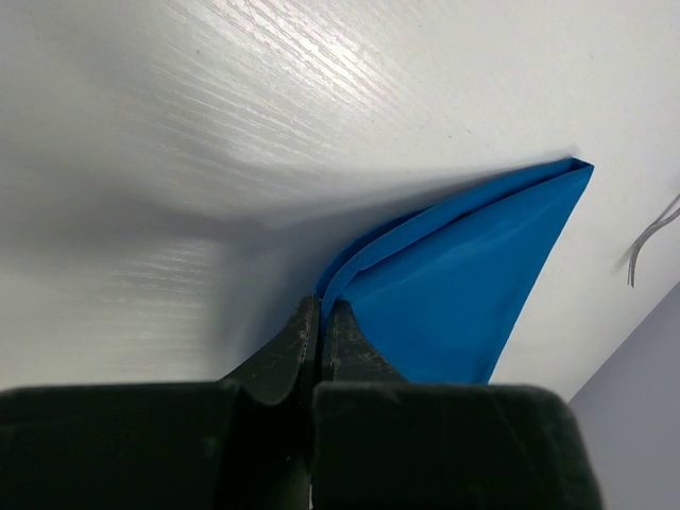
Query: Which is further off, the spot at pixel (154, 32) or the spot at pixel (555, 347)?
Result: The spot at pixel (555, 347).
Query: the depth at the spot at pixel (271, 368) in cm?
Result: 8.4 cm.
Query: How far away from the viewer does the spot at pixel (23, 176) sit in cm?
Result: 10.8 cm.
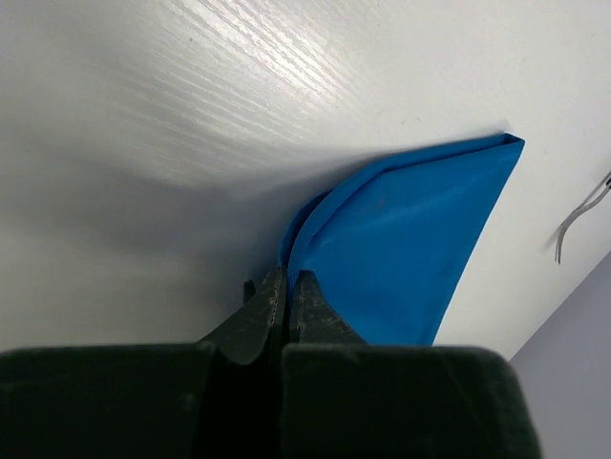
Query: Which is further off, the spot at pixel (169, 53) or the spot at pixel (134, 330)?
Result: The spot at pixel (134, 330).
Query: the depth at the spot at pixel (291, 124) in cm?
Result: 15.9 cm.
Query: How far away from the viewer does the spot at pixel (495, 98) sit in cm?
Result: 22.4 cm.
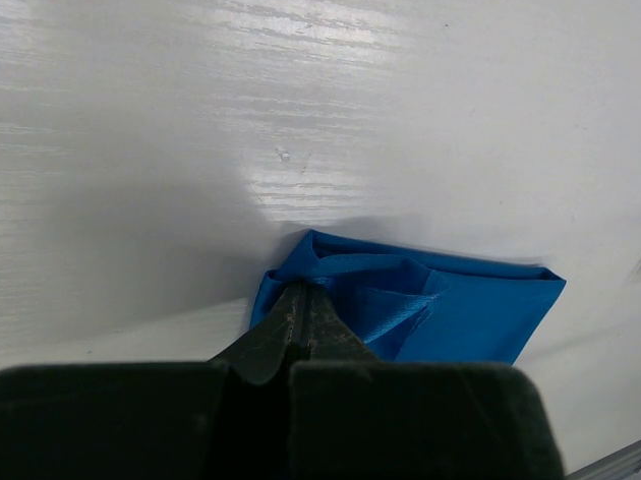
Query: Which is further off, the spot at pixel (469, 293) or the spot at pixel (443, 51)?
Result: The spot at pixel (469, 293).
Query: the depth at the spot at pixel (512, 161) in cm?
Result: 17.2 cm.
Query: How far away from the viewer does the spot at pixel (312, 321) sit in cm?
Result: 10.0 cm.
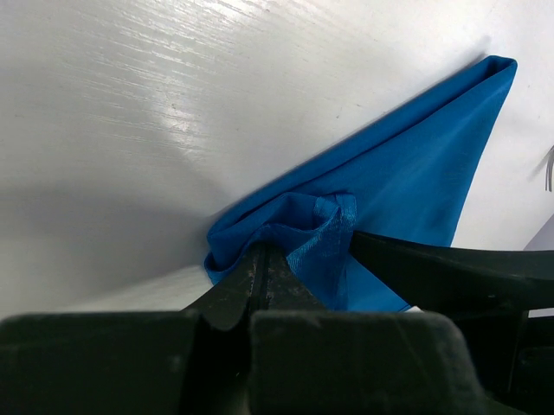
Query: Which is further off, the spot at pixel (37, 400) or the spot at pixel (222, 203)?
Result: The spot at pixel (222, 203).
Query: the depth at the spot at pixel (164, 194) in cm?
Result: 11.1 cm.
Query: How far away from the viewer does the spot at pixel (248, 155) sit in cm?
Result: 12.2 cm.
